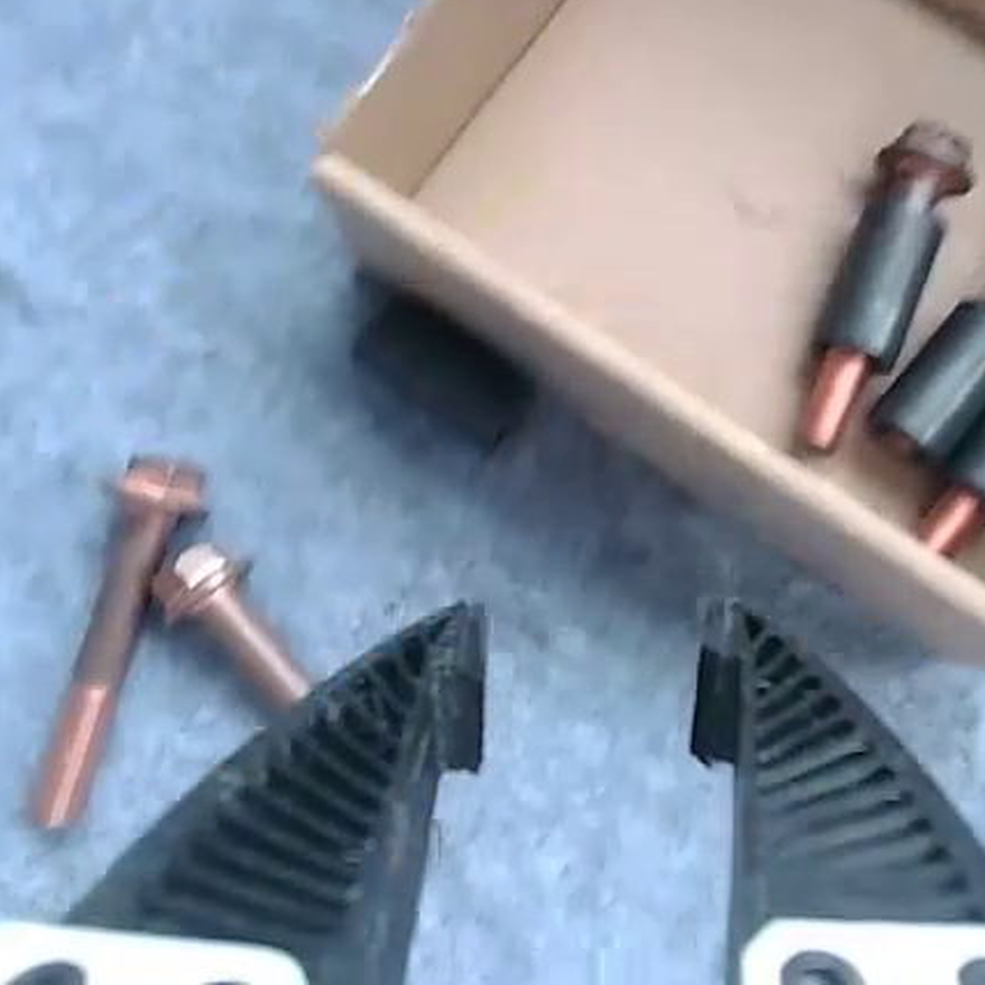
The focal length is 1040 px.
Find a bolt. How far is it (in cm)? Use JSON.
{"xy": [158, 490], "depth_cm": 19.9}
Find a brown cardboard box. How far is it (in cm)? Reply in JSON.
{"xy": [607, 144], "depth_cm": 23.1}
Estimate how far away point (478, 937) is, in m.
0.203
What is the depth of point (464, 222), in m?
0.225
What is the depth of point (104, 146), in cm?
22.6
